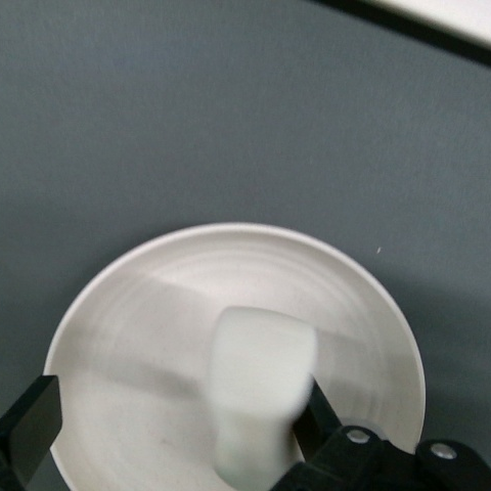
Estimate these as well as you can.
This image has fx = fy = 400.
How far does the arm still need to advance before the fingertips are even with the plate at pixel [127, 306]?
Approximately 0.05 m.

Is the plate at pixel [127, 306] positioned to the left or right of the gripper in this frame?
Should be left.

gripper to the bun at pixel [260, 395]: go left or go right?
Confirmed: right.

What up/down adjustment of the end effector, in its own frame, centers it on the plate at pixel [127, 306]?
Go 0.03 m up.

